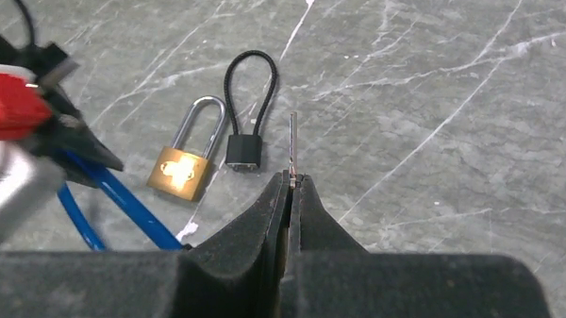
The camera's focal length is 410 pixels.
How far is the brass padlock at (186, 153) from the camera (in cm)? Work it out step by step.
Actual span ≈ 11.5 cm
Edge pixels: (171, 193), (208, 95)
Span in pixels = √((208 − 171)² + (193 − 95)²) = 105 px
Depth = focal length × actual span / span in pixels = 410 × 11.5 / 105 = 44.9 cm
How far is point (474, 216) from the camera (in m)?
0.36
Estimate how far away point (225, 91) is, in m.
0.45
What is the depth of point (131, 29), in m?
0.52
